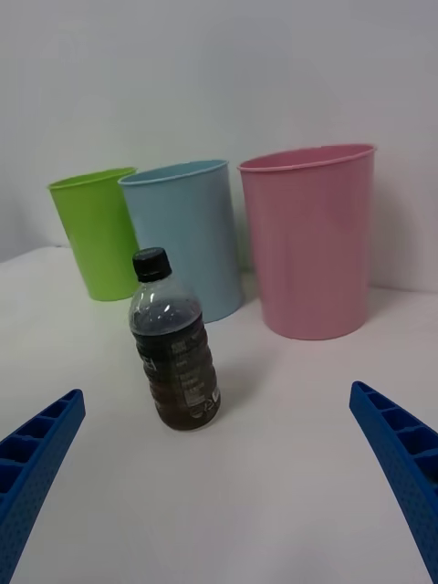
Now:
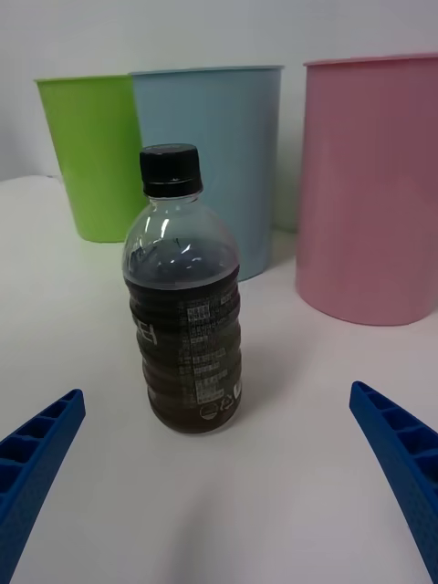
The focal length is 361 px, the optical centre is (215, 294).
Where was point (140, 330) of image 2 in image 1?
[145, 363]
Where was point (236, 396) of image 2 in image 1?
[215, 400]
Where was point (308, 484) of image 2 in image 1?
[265, 450]
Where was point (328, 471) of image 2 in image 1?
[278, 441]
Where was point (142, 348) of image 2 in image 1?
[148, 374]
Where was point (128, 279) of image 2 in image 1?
[133, 332]
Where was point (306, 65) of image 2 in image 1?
[239, 169]
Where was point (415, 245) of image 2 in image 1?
[333, 280]
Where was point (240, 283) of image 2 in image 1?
[218, 320]
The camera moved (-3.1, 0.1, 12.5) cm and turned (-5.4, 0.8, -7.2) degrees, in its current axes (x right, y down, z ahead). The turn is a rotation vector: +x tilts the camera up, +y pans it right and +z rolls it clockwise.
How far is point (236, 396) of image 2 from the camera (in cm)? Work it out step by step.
Match in image 1: (215, 400)
Lens distortion: small
Without the rotation = (215, 400) rotated by (5.4, -0.8, 7.2) degrees = (199, 363)
Parallax in x = 199 - 236 = -37 px
Pixels from centre = 199 - 215 = -16 px
Depth = (focal length · move right - pixels from centre · move ahead) / parallax = (361 · (-3.1) - (-16) · 12.5) / (-37) = (-1119.1 - (-200)) / (-37) = -919.1 / (-37) = 24.8 cm
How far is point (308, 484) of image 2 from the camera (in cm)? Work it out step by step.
Match in image 1: (265, 450)
Lens distortion: small
Without the rotation = (265, 450) rotated by (5.4, -0.8, 7.2) degrees = (241, 415)
Parallax in y = 415 - 484 = -69 px
Pixels from centre = 415 - 294 = 121 px
Depth = (focal length · move down - pixels from centre · move ahead) / parallax = (361 · 0.1 - 121 · 12.5) / (-69) = (36.1 - 1512.5) / (-69) = -1476.4 / (-69) = 21.4 cm
